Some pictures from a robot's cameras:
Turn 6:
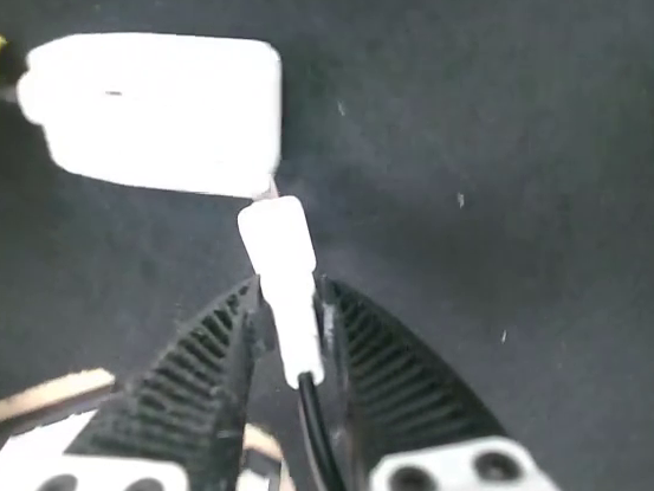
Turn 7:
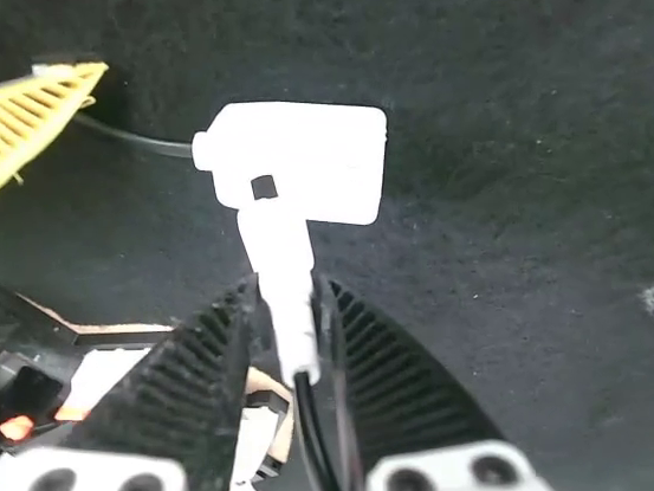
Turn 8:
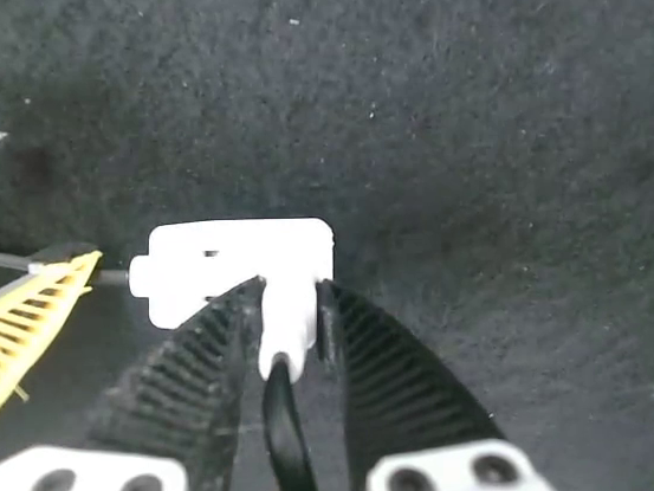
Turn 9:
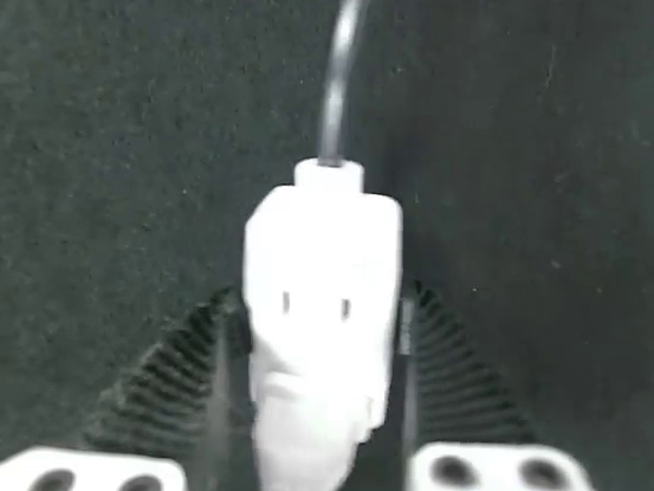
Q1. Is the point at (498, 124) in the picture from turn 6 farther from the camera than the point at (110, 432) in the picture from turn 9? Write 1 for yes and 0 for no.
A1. 1

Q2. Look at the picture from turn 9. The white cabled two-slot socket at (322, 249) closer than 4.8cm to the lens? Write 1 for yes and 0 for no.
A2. 0

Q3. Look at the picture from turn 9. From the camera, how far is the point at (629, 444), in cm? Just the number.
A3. 15.9

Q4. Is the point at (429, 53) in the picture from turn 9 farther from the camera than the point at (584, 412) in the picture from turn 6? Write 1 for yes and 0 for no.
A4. 0

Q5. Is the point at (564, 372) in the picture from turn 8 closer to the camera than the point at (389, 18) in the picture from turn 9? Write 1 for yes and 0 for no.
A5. 0

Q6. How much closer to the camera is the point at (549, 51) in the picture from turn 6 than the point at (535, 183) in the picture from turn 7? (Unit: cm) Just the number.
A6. 4.4

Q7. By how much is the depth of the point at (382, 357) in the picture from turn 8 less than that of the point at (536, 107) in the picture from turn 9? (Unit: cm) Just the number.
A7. 3.2

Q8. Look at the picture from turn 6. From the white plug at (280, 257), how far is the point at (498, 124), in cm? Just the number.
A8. 6.0

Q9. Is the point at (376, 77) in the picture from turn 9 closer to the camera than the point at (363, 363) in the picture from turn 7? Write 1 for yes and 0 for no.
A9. 0

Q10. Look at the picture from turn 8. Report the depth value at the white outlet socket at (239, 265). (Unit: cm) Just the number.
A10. 14.5

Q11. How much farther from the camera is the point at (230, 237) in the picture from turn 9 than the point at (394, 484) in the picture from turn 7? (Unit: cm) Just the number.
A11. 5.3

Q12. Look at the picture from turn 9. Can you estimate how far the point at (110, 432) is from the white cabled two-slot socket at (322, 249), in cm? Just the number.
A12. 5.0

